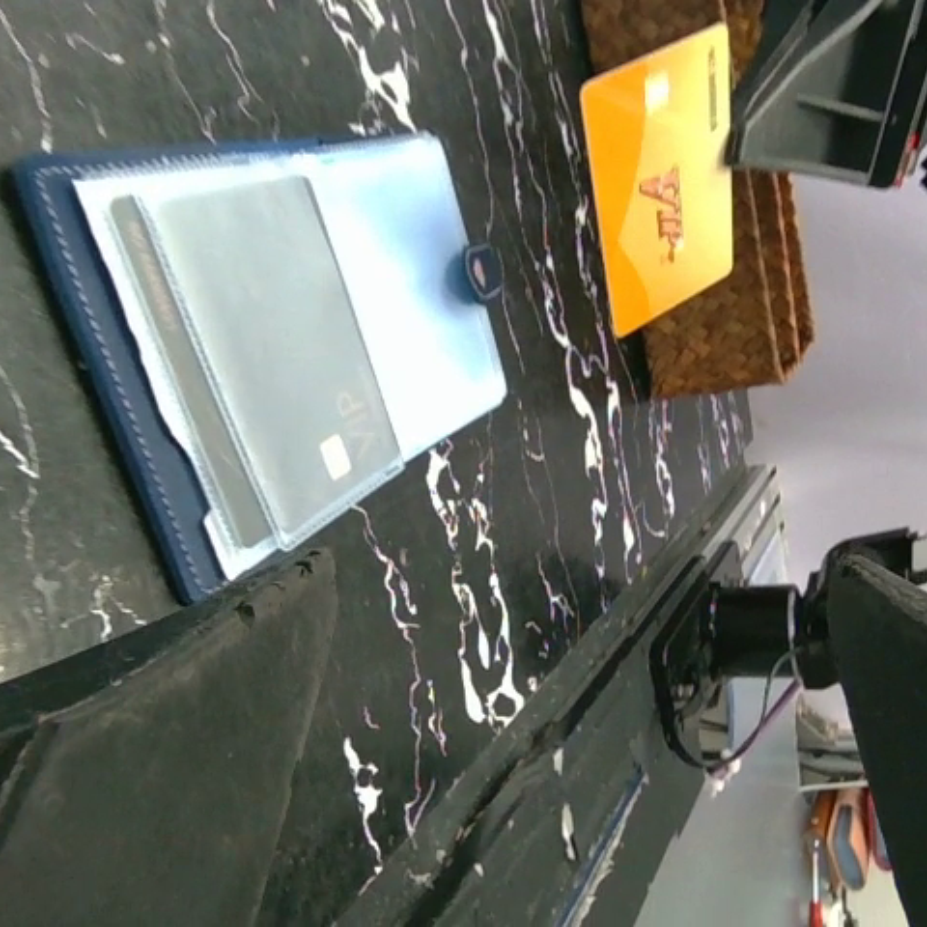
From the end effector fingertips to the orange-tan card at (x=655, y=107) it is 152 mm.
